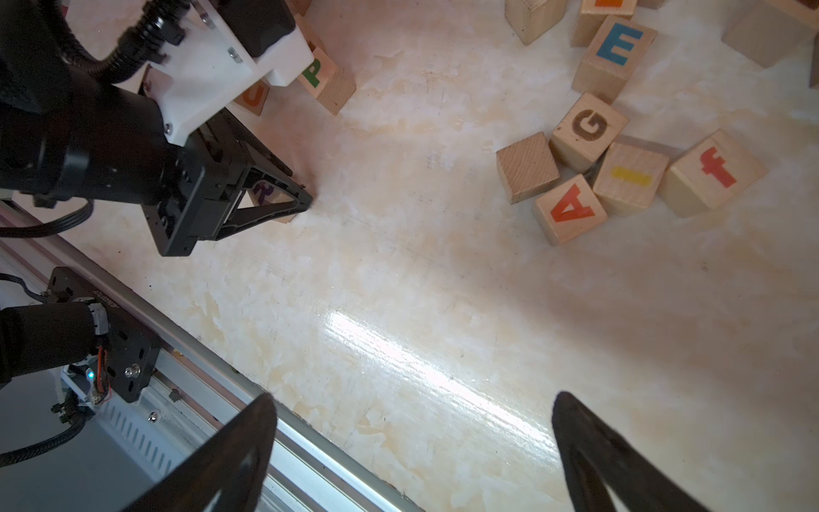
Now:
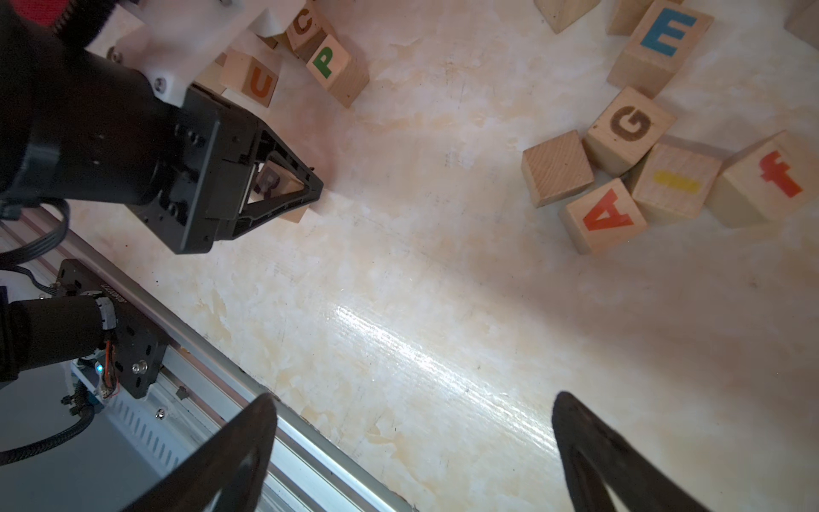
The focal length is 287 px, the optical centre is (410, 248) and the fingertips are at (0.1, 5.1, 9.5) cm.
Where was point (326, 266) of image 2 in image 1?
[317, 265]
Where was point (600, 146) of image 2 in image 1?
[565, 146]
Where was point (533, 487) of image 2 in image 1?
[515, 467]
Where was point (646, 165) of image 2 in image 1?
[605, 162]
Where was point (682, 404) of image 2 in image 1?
[646, 381]
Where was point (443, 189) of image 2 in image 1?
[426, 189]
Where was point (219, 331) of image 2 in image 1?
[212, 332]
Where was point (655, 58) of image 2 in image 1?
[610, 67]
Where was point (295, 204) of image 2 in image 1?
[282, 213]
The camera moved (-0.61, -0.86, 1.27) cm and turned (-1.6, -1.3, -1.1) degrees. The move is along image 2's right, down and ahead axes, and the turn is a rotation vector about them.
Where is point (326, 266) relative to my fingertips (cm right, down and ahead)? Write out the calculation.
In image 1: (317, 265)
Lens distortion: small
Corrected for the turn = (317, 265) rotated by (1.6, 1.3, 1.1) degrees = (324, 255)
Parallax in y = 255 - 266 = -11 px
Pixels from centre = 255 - 248 = 7 px
Depth = (focal length * move down - pixels from centre * move ahead) / parallax = (287 * (-0.86) - 7 * 1.27) / (-11) = (-246.82 - 8.89) / (-11) = -255.71 / (-11) = 23.2 cm
Right of the camera ~ -6.8 cm
Down from the camera ~ 1.3 cm
Offset = (right, down, depth) - fingertips = (-6.8, 1.3, 23.2) - (0.1, 5.1, 9.5) = (-6.9, -3.8, 13.7) cm
Between the fingers? no
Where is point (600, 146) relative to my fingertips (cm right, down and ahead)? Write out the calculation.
In image 1: (565, 146)
Lens distortion: small
Corrected for the turn = (565, 146) rotated by (1.6, 1.3, 1.1) degrees = (577, 139)
Parallax in x = 577 - 600 = -23 px
Pixels from centre = 577 - 410 = 167 px
Depth = (focal length * move right - pixels from centre * move ahead) / parallax = (287 * (-0.61) - 167 * 1.27) / (-23) = (-175.07 - 212.09) / (-23) = -387.16 / (-23) = 16.8 cm
Right of the camera ~ 11.2 cm
Down from the camera ~ -5.5 cm
Offset = (right, down, depth) - fingertips = (11.2, -5.5, 16.8) - (0.1, 5.1, 9.5) = (11.1, -10.6, 7.3) cm
Between the fingers? no
